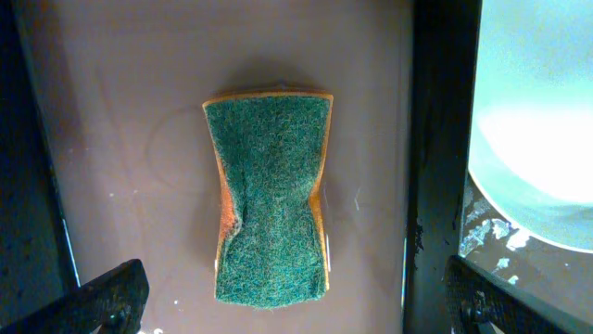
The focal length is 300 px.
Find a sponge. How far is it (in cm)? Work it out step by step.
Position in the image: (270, 200)
Edge pixels: (267, 92), (267, 308)
Apparent size = 308 - 92 = 216 px
Real size: about 9.3 cm
Distance from the camera = focal length * real size / apparent size = 300 * 9.3 / 216 = 12.9 cm
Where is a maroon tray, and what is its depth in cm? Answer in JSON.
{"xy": [120, 139], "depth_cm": 14.3}
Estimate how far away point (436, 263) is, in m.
0.14
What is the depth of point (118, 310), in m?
0.08
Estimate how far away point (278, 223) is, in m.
0.13
